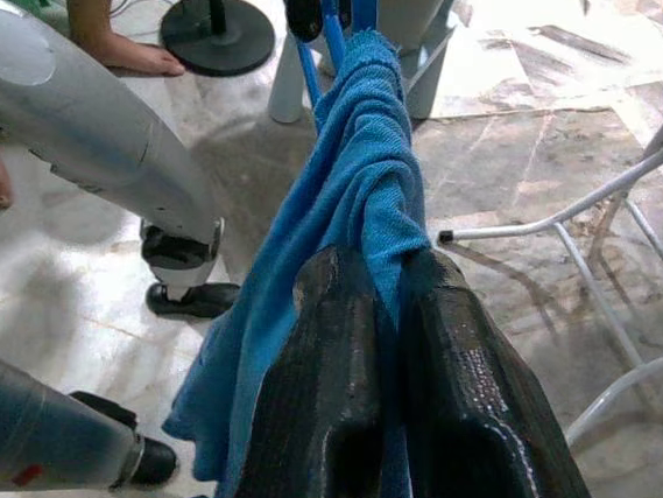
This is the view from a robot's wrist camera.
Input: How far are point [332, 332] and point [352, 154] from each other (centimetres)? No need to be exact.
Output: about 5 cm
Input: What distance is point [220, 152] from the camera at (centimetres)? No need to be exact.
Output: about 109 cm
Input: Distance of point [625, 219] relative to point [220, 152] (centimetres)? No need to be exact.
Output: about 100 cm
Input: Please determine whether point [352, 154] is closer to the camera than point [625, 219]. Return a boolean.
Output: true
